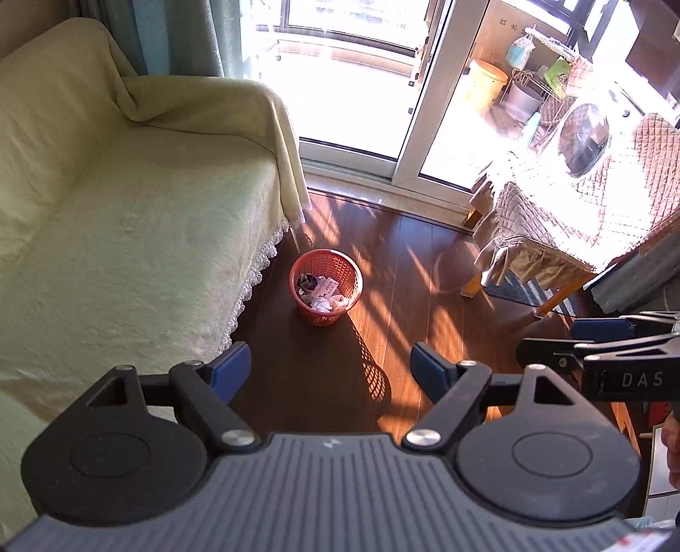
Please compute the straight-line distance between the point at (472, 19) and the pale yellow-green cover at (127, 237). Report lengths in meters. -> 1.165
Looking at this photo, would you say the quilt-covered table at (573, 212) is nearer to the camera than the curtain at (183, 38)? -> no
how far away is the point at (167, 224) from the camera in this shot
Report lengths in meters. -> 0.670
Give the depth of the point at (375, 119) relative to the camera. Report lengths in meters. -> 1.423
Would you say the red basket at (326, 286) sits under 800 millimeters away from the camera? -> no
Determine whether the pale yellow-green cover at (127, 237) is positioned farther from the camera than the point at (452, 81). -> no
